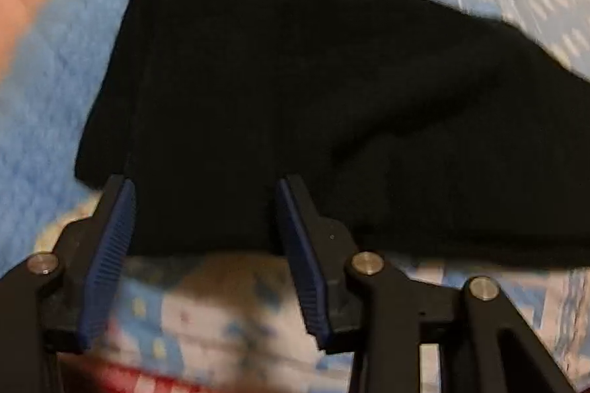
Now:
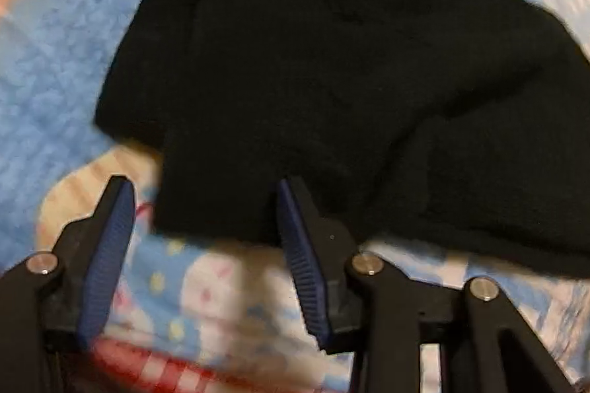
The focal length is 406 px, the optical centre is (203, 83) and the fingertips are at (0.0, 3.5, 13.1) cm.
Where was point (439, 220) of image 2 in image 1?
[408, 231]
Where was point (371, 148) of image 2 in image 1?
[323, 176]
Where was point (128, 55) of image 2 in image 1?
[98, 117]
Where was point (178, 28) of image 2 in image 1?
[139, 91]
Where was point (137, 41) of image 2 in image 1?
[105, 105]
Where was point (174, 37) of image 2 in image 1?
[136, 99]
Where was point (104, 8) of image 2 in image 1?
[76, 79]
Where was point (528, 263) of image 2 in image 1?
[513, 261]
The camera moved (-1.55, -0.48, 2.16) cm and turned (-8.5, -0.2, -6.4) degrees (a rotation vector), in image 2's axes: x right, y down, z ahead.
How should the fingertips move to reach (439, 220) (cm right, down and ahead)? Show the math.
Match in image 1: (408, 231)
Lens distortion: too large to triangulate
Depth by eye: about 13.8 cm
Right of the camera: about 9.7 cm
Down from the camera: about 5.6 cm
Offset = (right, down, depth) - fingertips = (9.7, 5.6, 13.8) - (0.0, 3.5, 13.1) = (9.7, 2.1, 0.7) cm
Is that point where the fingertips would close? no
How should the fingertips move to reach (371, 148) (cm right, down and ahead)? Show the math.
Match in image 1: (323, 176)
Lens distortion: too large to triangulate
Depth by eye: about 13.8 cm
Right of the camera: about 6.2 cm
Down from the camera: about 2.4 cm
Offset = (right, down, depth) - fingertips = (6.2, 2.4, 13.8) - (0.0, 3.5, 13.1) = (6.2, -1.1, 0.7) cm
Is that point where the fingertips would close? no
